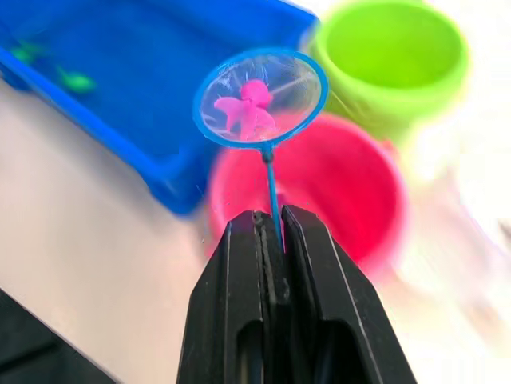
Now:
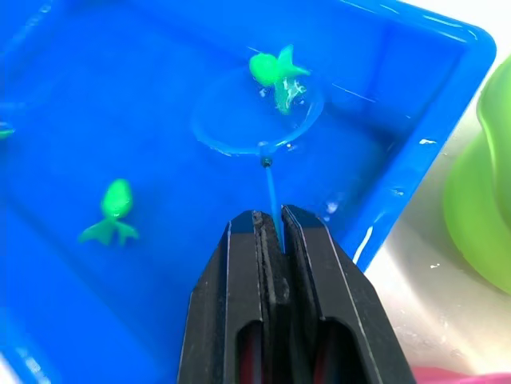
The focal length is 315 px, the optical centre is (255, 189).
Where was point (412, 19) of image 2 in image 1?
[305, 15]
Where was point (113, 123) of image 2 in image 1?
[127, 67]
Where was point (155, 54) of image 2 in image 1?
[158, 32]
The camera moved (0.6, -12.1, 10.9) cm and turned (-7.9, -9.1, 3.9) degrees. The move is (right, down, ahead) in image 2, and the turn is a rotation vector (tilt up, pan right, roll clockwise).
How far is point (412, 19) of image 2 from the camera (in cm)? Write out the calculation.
Same point in image 1: (305, 15)
Lens distortion: small
Corrected for the turn = (305, 15) rotated by (7.9, 9.1, -3.9) degrees = (350, -61)
Parallax in y = -61 - 19 = -80 px
Pixels from centre = -61 - 189 = -250 px
Depth = (focal length * move down - pixels from centre * move ahead) / parallax = (315 * (-12.1) - (-250) * 10.9) / (-80) = (-3811.5 - (-2725)) / (-80) = -1086.5 / (-80) = 13.6 cm
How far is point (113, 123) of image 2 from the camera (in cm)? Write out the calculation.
Same point in image 1: (127, 67)
Lens distortion: small
Corrected for the turn = (127, 67) rotated by (7.9, 9.1, -3.9) degrees = (167, 30)
Parallax in y = 30 - 123 = -93 px
Pixels from centre = 30 - 189 = -159 px
Depth = (focal length * move down - pixels from centre * move ahead) / parallax = (315 * (-12.1) - (-159) * 10.9) / (-93) = (-3811.5 - (-1733.1)) / (-93) = -2078.4 / (-93) = 22.3 cm
